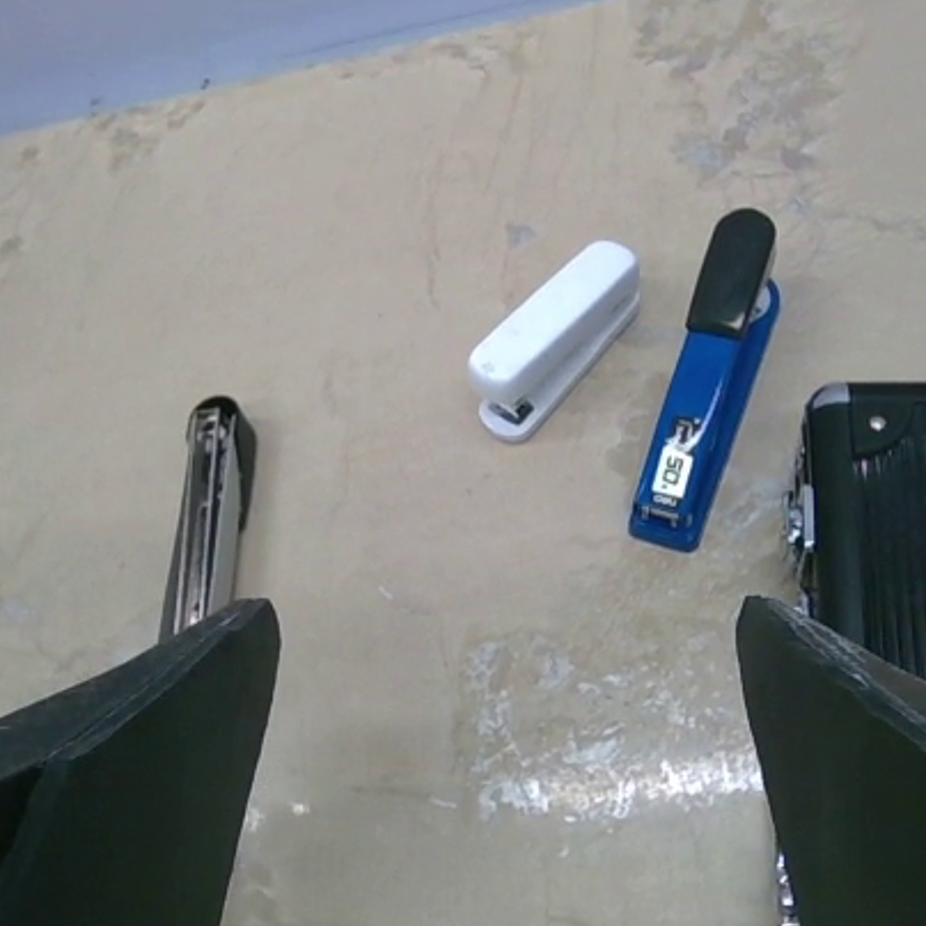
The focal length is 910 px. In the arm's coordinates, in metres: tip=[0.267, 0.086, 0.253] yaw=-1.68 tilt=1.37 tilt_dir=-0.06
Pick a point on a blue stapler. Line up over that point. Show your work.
Blue stapler: at (734, 303)
Where the gripper would land: (626, 835)
Error right in the image: about 0.063 m
Error up in the image: about 0.205 m
Image right, in the arm's axes = (cos(yaw), sin(yaw)) = (cos(-1.68), sin(-1.68)) = (-0.109, -0.994)
Image up, in the arm's axes = (-sin(yaw), cos(yaw)) = (0.994, -0.109)
Move = error right * image right + error up * image up = 0.063 * (-0.109, -0.994) + 0.205 * (0.994, -0.109) = (0.197, -0.085) m
New position = tip + move = (0.267, 0.086) + (0.197, -0.085) = (0.464, 0.001) m
Length of the move = sqrt(0.197^2 + (-0.085)^2) = 0.215 m
Lined up already (within 0.02 m)? 0.215 >= 0.02, so no
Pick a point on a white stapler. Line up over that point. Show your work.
White stapler: at (530, 361)
Where the gripper would land: (626, 835)
Error right in the image: about -0.027 m
Error up in the image: about 0.192 m
Image right, in the arm's axes = (cos(yaw), sin(yaw)) = (cos(-1.68), sin(-1.68)) = (-0.109, -0.994)
Image up, in the arm's axes = (-sin(yaw), cos(yaw)) = (0.994, -0.109)
Move = error right * image right + error up * image up = -0.027 * (-0.109, -0.994) + 0.192 * (0.994, -0.109) = (0.194, 0.006) m
New position = tip + move = (0.267, 0.086) + (0.194, 0.006) = (0.461, 0.092) m
Length of the move = sqrt(0.194^2 + 0.006^2) = 0.194 m
Lined up already (within 0.02 m)? 0.194 >= 0.02, so no
